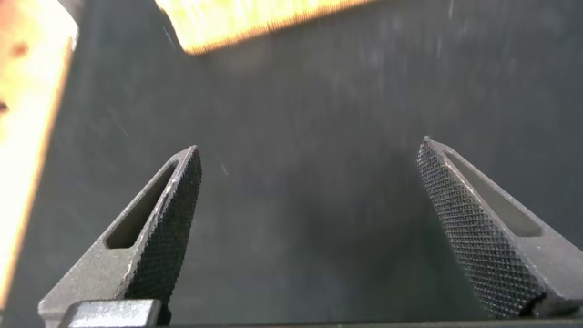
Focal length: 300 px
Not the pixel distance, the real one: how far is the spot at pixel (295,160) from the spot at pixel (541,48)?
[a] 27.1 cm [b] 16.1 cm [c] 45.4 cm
[a] 27.1 cm
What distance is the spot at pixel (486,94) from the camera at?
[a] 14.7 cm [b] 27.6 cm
[b] 27.6 cm
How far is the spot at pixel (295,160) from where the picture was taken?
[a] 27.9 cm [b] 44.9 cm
[a] 27.9 cm
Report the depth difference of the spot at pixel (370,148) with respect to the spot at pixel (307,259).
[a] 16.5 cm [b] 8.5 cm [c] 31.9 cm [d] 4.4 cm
[d] 4.4 cm
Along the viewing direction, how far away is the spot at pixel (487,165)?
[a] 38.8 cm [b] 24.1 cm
[b] 24.1 cm
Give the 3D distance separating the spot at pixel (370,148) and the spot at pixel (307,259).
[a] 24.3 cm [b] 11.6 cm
[b] 11.6 cm
